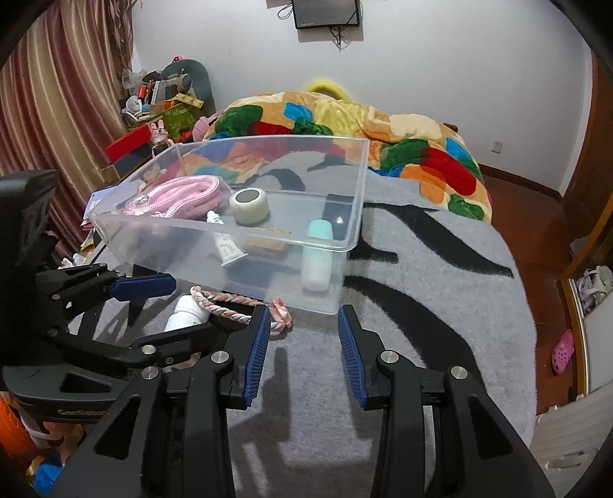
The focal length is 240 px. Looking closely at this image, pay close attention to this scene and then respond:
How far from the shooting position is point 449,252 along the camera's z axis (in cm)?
19.2

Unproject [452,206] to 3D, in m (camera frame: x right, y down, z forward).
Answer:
(0.322, -0.103, 0.422)

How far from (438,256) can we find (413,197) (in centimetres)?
16.5

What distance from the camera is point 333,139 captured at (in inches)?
8.57

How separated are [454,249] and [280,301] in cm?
16.8

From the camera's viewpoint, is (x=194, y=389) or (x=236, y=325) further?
(x=236, y=325)

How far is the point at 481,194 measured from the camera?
0.422 meters

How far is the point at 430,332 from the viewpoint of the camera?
14.2 cm

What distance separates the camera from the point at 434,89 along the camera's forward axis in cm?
108.6

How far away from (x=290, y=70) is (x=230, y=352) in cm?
175.7

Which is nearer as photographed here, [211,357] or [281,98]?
[211,357]

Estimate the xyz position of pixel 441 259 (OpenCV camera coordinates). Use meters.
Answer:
(0.126, 0.004, 0.187)

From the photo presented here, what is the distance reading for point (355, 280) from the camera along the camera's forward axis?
181 millimetres

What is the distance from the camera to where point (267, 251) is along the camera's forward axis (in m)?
0.131

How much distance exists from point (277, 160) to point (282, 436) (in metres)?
0.256

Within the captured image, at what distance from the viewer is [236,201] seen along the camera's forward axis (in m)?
0.228

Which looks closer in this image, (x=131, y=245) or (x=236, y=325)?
(x=236, y=325)
